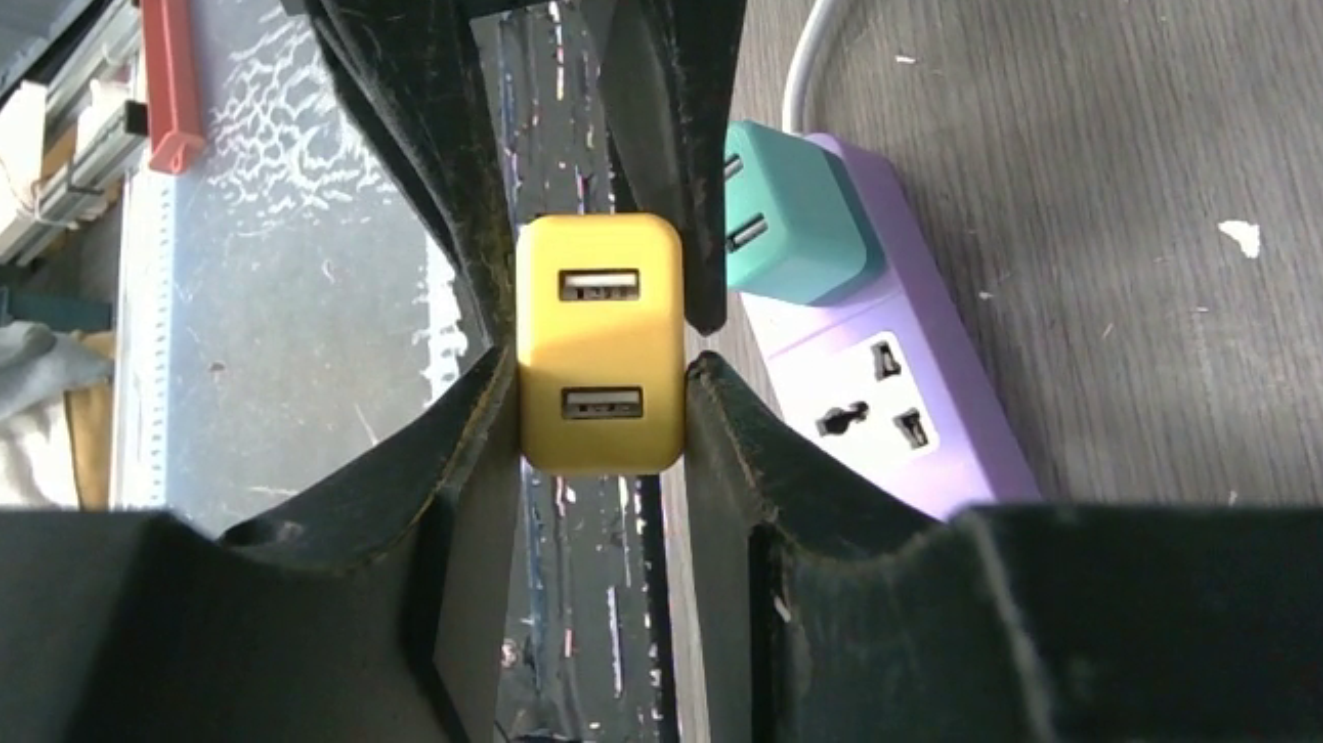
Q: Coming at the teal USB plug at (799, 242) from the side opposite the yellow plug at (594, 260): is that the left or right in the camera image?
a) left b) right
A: b
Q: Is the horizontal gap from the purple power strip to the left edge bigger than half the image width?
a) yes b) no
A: a
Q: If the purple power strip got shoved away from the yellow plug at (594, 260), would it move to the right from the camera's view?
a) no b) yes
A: b
